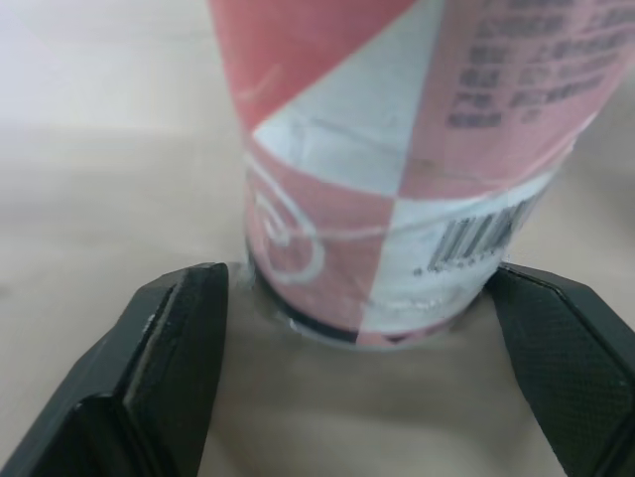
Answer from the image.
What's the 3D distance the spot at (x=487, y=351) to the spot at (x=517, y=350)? approximately 7mm
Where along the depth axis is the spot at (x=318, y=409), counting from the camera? approximately 82mm
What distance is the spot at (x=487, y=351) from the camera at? approximately 89mm
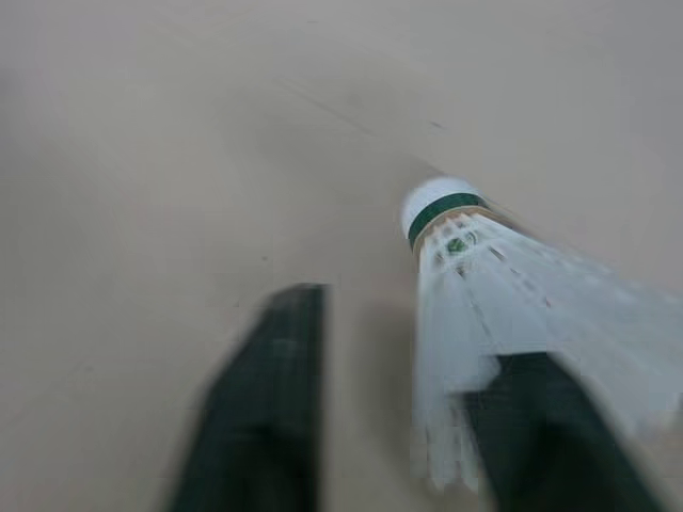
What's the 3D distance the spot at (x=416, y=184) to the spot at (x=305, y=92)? approximately 61mm
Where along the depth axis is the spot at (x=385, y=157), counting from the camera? approximately 142mm
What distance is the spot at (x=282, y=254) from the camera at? approximately 121mm
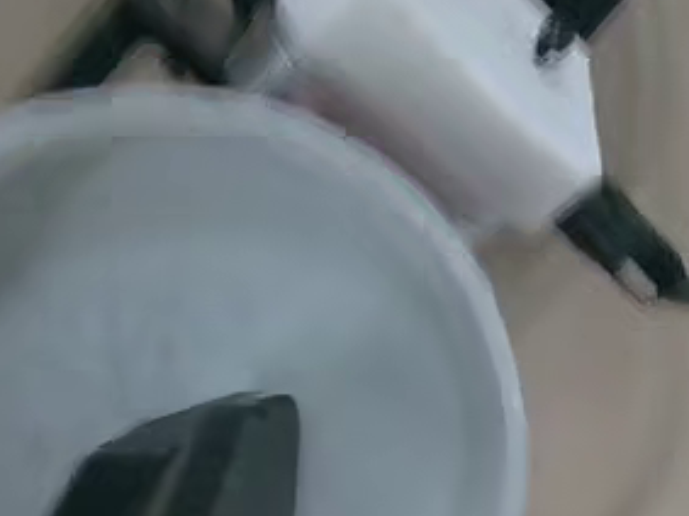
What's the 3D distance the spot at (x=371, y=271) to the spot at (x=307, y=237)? approximately 8mm
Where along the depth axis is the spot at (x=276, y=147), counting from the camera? approximately 107mm
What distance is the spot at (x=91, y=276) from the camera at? approximately 102mm
